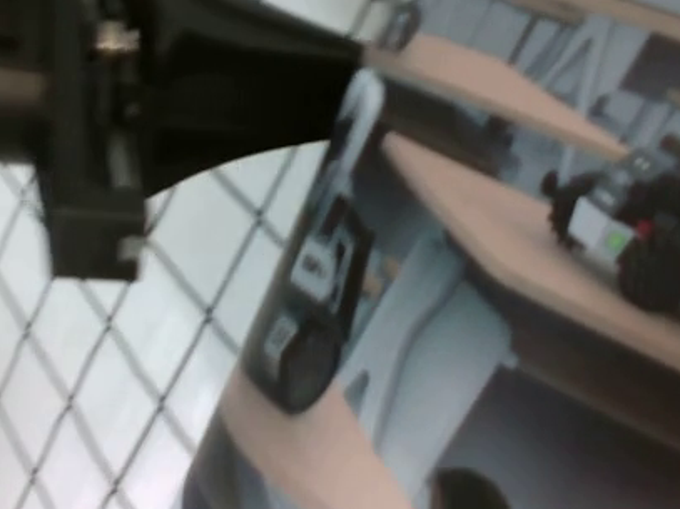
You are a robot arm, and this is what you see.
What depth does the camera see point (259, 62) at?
Looking through the camera, point (259, 62) is about 0.221 metres away.
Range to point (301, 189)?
The depth of point (301, 189) is 0.310 metres.
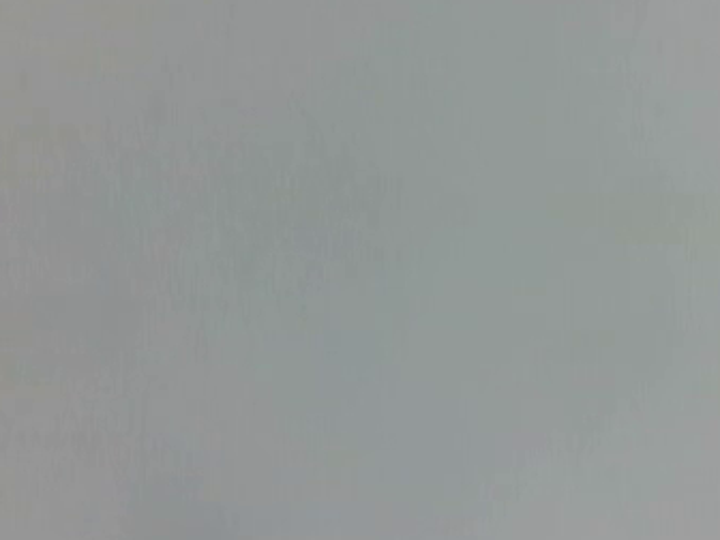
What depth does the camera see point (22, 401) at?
Looking through the camera, point (22, 401) is about 0.642 metres away.
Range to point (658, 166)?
The depth of point (658, 166) is 0.564 metres.
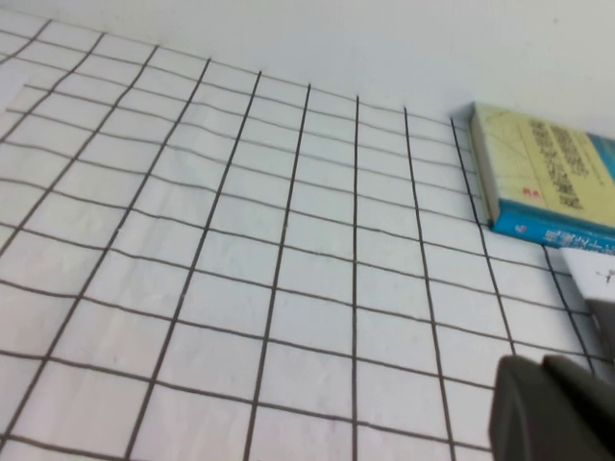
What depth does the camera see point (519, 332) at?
Looking through the camera, point (519, 332) is about 0.358 metres away.
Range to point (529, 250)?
The depth of point (529, 250) is 0.429 metres.
